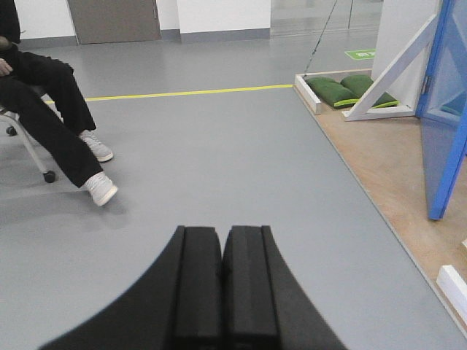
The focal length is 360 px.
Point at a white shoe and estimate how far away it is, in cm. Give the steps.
Location: (101, 187)
Endpoints: (91, 177), (109, 199)
Apparent span = √((109 - 91)² + (199 - 177)²) = 28 px
Real span ≈ 12.5 cm
Distance = focal length × real span / apparent span = 360 × 12.5 / 28 = 160.7 cm
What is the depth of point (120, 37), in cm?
407.8
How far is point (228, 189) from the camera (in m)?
1.658
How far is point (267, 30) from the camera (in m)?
3.893
